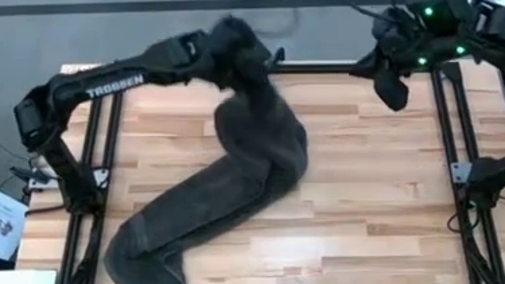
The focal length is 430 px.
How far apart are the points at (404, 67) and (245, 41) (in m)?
0.267
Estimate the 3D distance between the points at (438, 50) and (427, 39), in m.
0.023
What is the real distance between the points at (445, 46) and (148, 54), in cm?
46.8
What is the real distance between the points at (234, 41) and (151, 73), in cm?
14.9
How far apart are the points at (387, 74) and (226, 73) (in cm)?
29.4
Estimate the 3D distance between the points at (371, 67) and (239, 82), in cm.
24.9
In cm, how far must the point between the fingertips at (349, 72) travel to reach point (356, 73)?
1.7
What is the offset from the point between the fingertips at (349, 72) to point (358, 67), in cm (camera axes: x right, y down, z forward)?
1.2, -0.3, -2.5
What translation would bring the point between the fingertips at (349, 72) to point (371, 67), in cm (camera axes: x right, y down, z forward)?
2.7, 0.0, -5.0
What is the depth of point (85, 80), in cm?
67.5
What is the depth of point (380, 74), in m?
0.659
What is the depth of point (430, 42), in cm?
64.6
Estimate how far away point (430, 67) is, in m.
0.676
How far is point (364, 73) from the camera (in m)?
0.738
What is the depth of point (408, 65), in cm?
67.7
